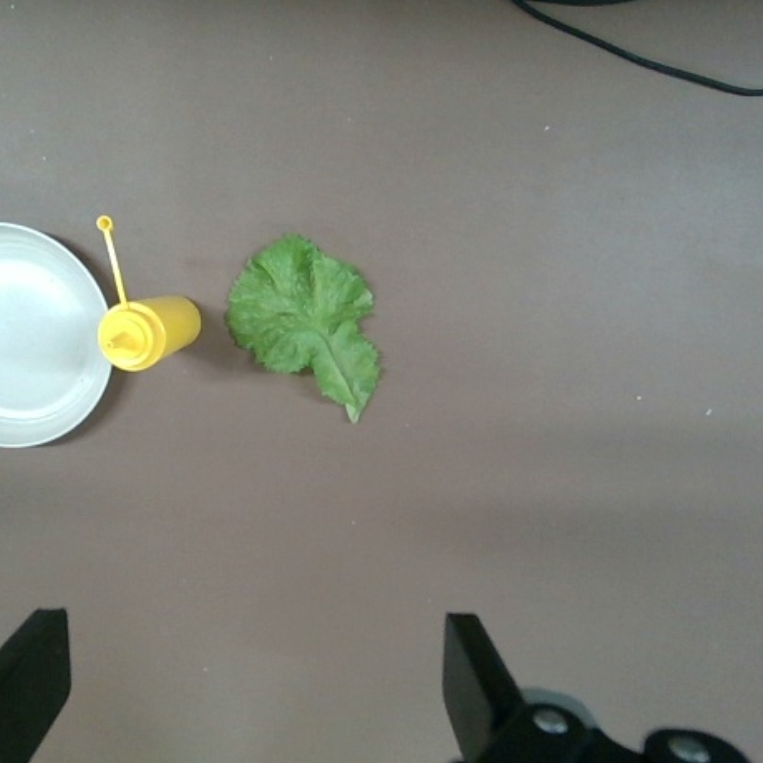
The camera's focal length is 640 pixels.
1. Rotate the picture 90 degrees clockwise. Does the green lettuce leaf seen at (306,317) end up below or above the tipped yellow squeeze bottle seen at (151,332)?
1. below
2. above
1.
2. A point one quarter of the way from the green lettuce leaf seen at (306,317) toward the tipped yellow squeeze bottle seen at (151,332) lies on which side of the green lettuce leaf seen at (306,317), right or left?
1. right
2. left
2.
